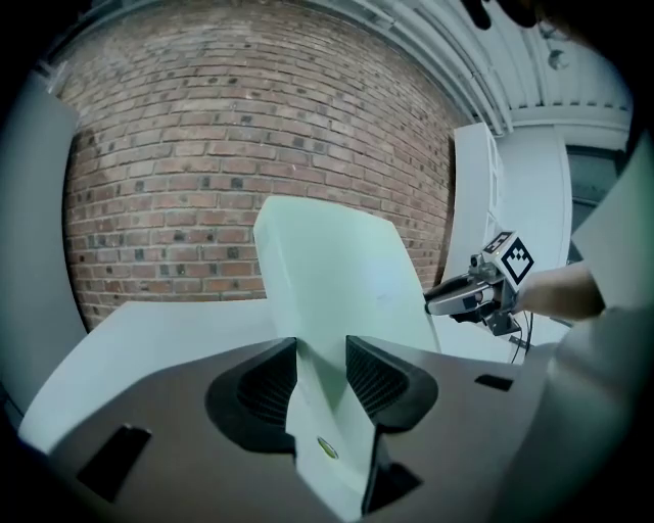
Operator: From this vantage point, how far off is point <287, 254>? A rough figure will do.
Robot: 11 cm
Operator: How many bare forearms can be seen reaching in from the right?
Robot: One bare forearm can be seen.
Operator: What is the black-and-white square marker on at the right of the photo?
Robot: It is on the gripper device next to the person's forearm.
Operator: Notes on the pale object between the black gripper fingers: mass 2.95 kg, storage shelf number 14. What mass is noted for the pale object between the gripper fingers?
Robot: 2.95 kg
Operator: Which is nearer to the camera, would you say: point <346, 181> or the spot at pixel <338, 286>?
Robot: the spot at pixel <338, 286>
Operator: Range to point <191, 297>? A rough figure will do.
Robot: 45 cm
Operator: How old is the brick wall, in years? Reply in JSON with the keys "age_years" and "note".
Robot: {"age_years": null, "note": "The wall's age can't be told from the photo."}
